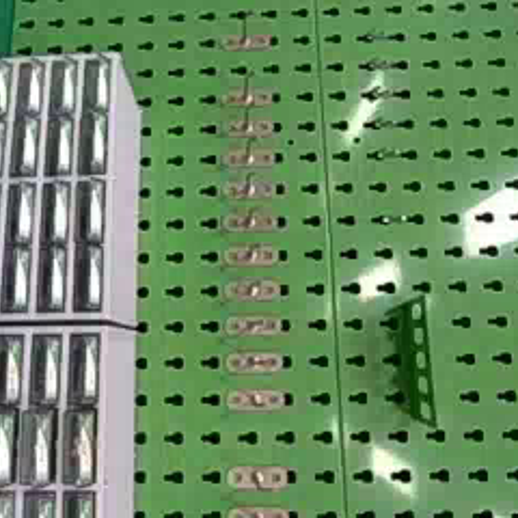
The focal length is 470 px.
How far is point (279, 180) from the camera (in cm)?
69.3
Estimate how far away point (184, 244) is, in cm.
68.0
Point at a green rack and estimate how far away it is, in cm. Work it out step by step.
Location: (417, 361)
Edges: (407, 302), (417, 420)
Size in the image = √((417 - 407)² + (420 - 302)²) = 118 px
Real size ≈ 15.4 cm
Distance from the camera = focal length · real size / size in the image = 470 · 15.4 / 118 = 61.3 cm
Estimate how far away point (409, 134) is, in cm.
69.8
